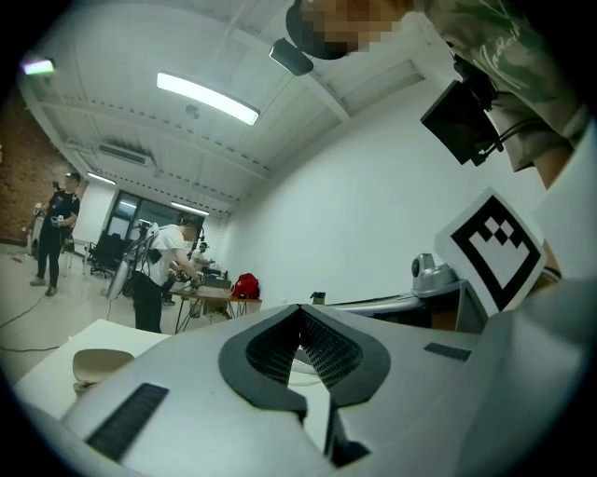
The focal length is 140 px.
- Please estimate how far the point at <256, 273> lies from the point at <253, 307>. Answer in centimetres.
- 47.2cm
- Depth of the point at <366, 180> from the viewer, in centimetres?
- 94.5cm
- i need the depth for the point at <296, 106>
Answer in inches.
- 53.6in
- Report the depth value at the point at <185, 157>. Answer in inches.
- 88.5in
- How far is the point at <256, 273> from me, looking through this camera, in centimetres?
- 191.1cm
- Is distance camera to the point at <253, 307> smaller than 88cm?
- No
